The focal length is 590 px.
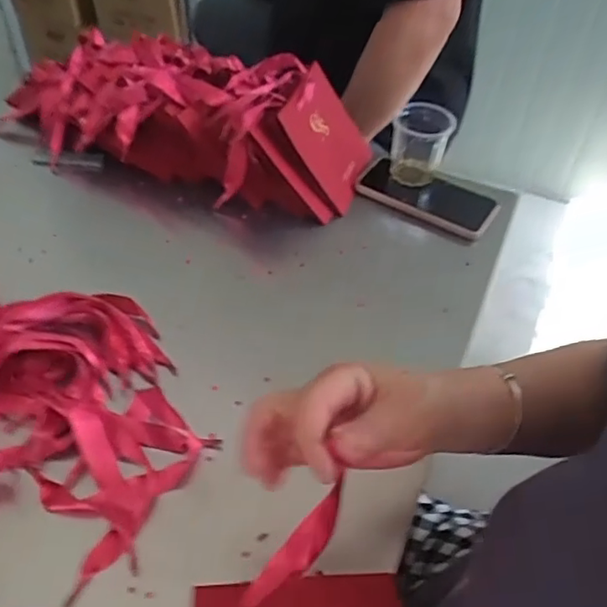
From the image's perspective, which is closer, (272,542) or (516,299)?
(272,542)

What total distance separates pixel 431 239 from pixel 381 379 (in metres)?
0.382

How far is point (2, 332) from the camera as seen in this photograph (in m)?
0.523

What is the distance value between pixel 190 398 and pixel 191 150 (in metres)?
0.327

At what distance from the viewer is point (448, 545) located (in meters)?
0.559

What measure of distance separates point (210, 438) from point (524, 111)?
1597 mm

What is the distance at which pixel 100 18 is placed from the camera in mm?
2426

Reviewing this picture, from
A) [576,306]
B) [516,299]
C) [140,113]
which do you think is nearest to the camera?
[140,113]

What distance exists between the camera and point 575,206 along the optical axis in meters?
2.022

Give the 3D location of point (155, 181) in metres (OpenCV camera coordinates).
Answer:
(-0.186, -0.153, 0.746)

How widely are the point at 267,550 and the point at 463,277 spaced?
1.175 ft

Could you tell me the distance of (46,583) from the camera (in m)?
0.457

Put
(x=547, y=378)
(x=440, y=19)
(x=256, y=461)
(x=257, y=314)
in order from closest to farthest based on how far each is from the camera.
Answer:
(x=256, y=461), (x=547, y=378), (x=257, y=314), (x=440, y=19)

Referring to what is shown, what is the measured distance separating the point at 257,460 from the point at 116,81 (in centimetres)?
57.7

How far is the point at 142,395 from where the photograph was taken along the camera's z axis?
50.0 cm

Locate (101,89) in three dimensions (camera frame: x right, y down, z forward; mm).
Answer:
(-247, -262, 725)

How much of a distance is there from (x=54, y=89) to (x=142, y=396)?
469 mm

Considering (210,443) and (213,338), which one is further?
(213,338)

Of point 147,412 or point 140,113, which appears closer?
point 147,412

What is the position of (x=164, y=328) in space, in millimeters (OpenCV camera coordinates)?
(-133, 24, 568)

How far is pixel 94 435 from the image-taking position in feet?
1.525

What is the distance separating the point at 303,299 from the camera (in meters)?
0.616

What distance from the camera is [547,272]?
77.10 inches
